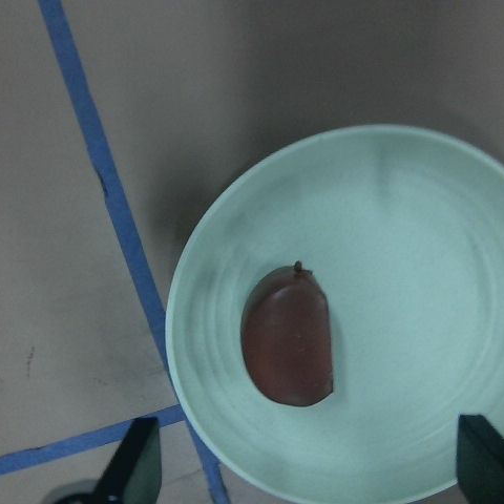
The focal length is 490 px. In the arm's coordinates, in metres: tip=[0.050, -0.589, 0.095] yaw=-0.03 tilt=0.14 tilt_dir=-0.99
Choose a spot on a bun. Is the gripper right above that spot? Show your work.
Bun: pixel (291, 338)
Going straight down, the gripper lands at: (285, 356)
Offset right in the picture ≈ 0.003 m
Offset up in the picture ≈ 0.008 m
Picture right, in the arm's axes = (cos(yaw), sin(yaw)) = (cos(-0.03), sin(-0.03)) = (1.000, -0.030)
Picture up, in the arm's axes = (-sin(yaw), cos(yaw)) = (0.030, 1.000)
Move = offset right × picture right + offset up × picture up = 0.003 × (1.000, -0.030) + 0.008 × (0.030, 1.000) = (0.003, 0.008) m
Goal = tip + move = (0.050, -0.589) + (0.003, 0.008) = (0.053, -0.581) m
Distance to move = √(0.003² + 0.008²) = 0.009 m
Lined up (within 0.02 m)? 0.009 < 0.02, so yes
